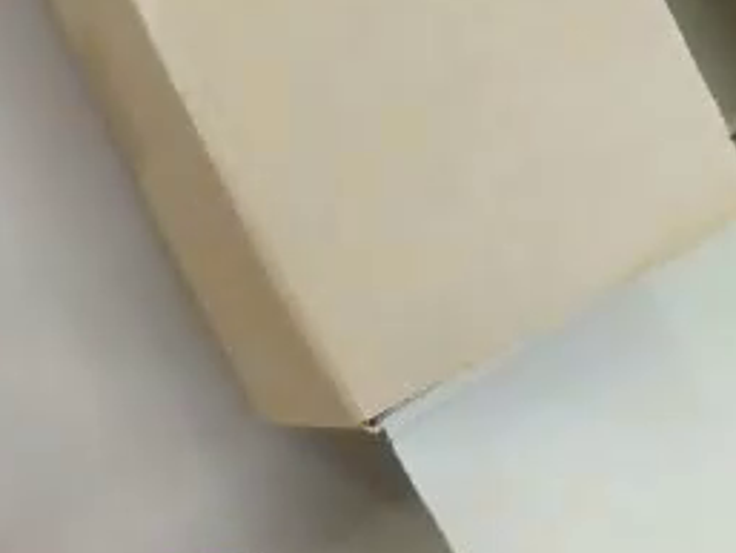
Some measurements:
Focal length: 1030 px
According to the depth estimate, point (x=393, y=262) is 265 millimetres from the camera.
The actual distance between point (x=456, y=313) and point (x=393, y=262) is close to 21 millimetres.
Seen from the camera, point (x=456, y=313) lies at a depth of 267 millimetres.
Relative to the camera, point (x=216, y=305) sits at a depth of 331 millimetres.
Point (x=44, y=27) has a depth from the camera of 346 millimetres.
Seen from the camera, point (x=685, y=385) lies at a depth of 301 millimetres.
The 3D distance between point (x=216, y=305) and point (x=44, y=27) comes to 117 millimetres.
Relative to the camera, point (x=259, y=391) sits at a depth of 339 millimetres.
